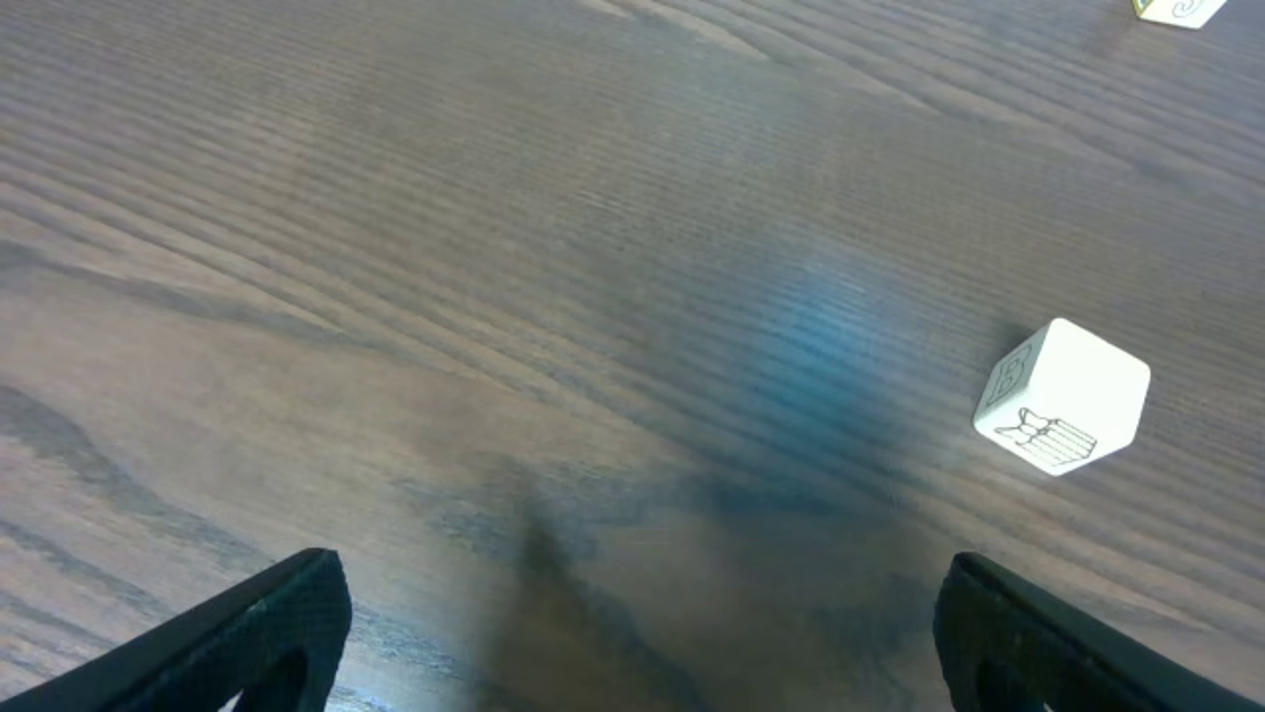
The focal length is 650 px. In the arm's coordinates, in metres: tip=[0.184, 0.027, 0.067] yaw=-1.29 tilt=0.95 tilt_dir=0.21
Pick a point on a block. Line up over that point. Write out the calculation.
Block: pixel (1064, 392)
Spot straight below the gripper: (600, 632)
Offset right in the image ≈ 0.125 m
Offset up in the image ≈ 0.061 m
Image right, in the arm's axes = (cos(yaw), sin(yaw)) = (cos(-1.29), sin(-1.29)) = (0.277, -0.961)
Image up, in the arm's axes = (-sin(yaw), cos(yaw)) = (0.961, 0.277)
Move = offset right × image right + offset up × image up = 0.125 × (0.277, -0.961) + 0.061 × (0.961, 0.277) = (0.093, -0.103) m
New position = tip + move = (0.184, 0.027) + (0.093, -0.103) = (0.277, -0.076) m
Length of the move = √(0.093² + (-0.103)²) = 0.139 m
Already lined up (within 0.02 m)? 0.139 ≥ 0.02, so no
